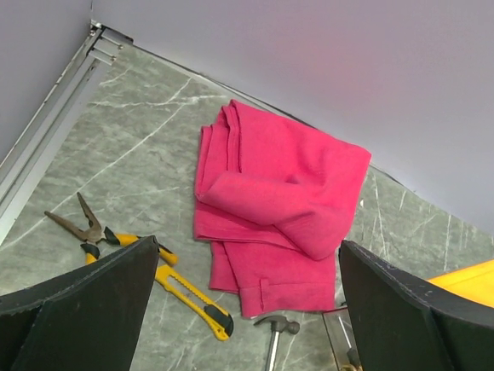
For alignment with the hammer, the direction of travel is right.
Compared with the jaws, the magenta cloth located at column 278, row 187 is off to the right.
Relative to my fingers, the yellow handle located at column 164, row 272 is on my left.
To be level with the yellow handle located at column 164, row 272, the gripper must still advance 121 mm.
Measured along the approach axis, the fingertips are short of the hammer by 88 mm.
